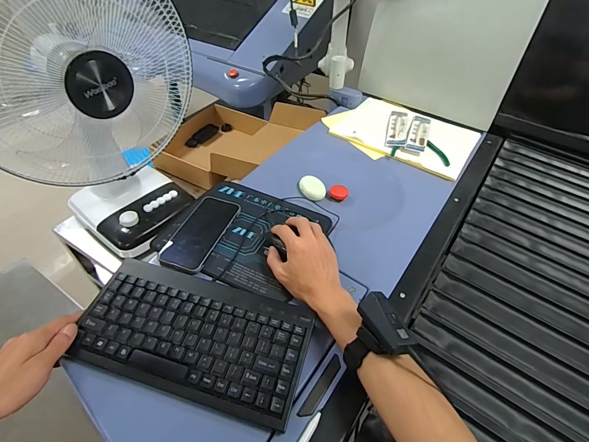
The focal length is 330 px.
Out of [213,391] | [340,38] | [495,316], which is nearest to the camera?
[213,391]

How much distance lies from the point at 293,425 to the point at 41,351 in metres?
0.29

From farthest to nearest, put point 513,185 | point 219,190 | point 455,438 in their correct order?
point 513,185 > point 219,190 > point 455,438

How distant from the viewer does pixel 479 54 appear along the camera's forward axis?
0.81m

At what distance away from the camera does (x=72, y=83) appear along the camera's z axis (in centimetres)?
61.6

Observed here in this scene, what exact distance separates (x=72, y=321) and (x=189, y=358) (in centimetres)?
16.2

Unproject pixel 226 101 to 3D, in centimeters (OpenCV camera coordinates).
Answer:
(-30.7, -54.1, 149.0)

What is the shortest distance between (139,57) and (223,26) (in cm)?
118.0

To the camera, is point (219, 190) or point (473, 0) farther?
point (473, 0)

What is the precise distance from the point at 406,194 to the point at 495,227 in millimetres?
175

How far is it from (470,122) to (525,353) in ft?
2.10

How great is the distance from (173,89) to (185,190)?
0.978 ft

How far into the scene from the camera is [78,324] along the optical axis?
419mm

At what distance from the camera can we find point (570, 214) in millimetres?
683

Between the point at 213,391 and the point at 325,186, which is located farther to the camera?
the point at 325,186

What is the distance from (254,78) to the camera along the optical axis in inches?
58.56

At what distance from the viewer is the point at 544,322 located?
513mm

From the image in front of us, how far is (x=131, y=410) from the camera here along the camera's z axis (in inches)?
14.49

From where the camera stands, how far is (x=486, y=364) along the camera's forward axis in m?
0.44

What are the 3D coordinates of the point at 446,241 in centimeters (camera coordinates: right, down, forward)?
(27.4, 3.6, 59.5)

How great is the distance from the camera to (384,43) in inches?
35.56

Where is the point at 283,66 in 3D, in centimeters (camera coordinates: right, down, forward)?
(-5.0, -70.7, 150.9)

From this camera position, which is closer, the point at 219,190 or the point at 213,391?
the point at 213,391
